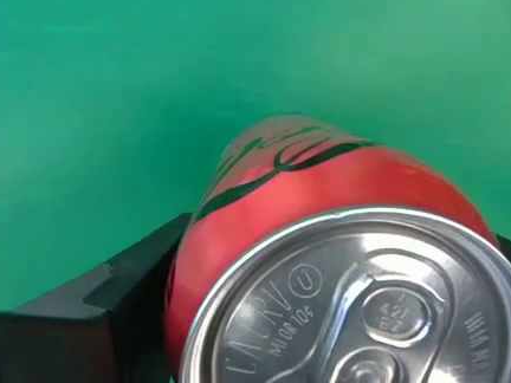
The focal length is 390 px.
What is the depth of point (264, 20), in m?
0.16
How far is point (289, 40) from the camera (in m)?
0.16
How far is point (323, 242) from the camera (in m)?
0.06
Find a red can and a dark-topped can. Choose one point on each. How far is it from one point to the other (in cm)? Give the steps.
Red can: at (301, 170), depth: about 6.8 cm
Dark-topped can: at (345, 281), depth: about 6.1 cm
Gap in the image plane: about 1.9 cm
Depth gap = 6.8 - 6.1 = 0.7 cm
Distance = sqrt(gap in the image plane^2 + depth gap^2) = sqrt(1.9^2 + 0.7^2) = 2.0 cm
